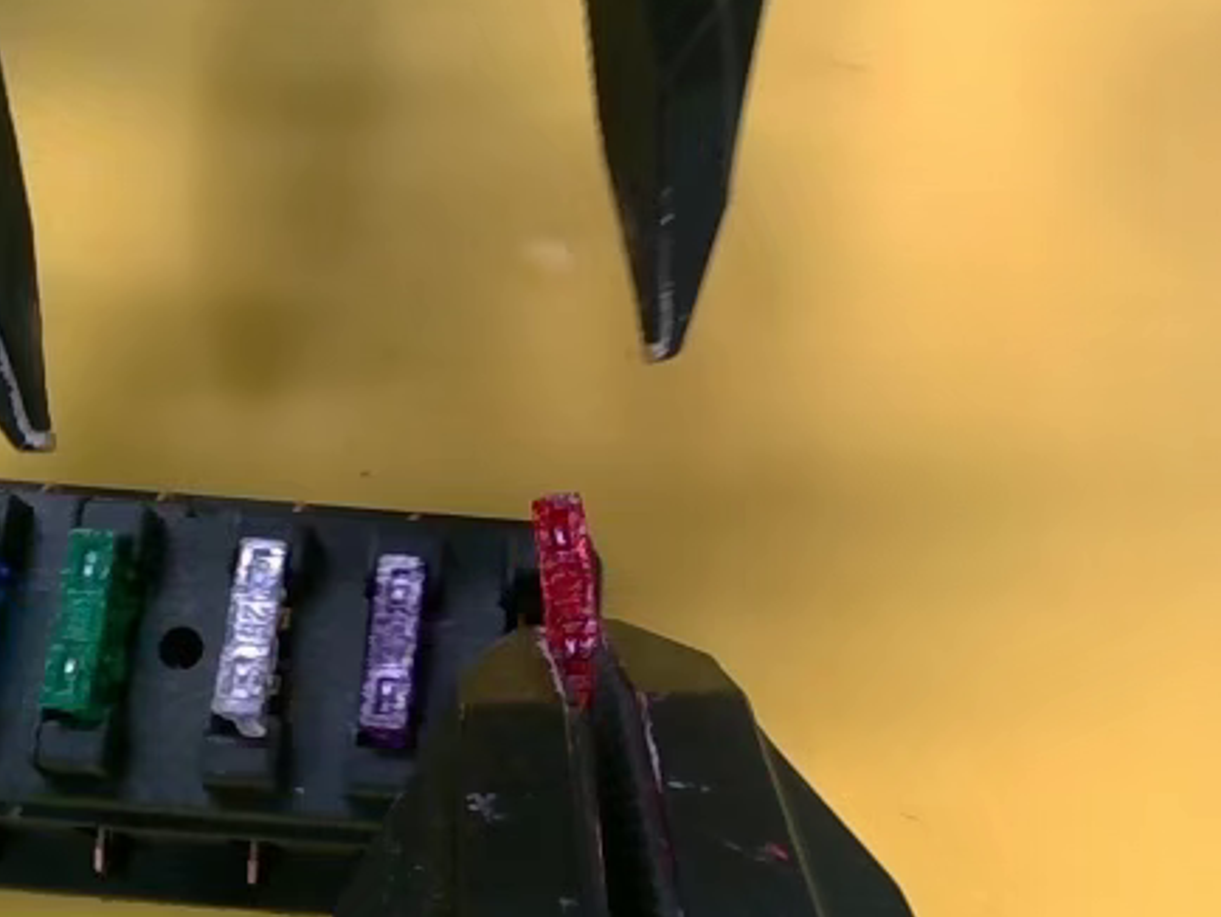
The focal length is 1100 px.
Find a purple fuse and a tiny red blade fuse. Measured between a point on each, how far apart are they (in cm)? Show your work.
Purple fuse: pixel (389, 687), depth ≈ 11.0 cm
Tiny red blade fuse: pixel (564, 541), depth ≈ 10.7 cm
Difference across the image ≈ 2.2 cm
Depth difference = 11.0 - 10.7 = 0.3 cm
Straight-line distance = √(difference across the image² + depth difference²) = √(2.2² + 0.3²) = 2.2 cm
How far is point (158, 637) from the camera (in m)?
0.12
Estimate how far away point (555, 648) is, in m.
0.10
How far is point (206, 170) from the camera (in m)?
0.17
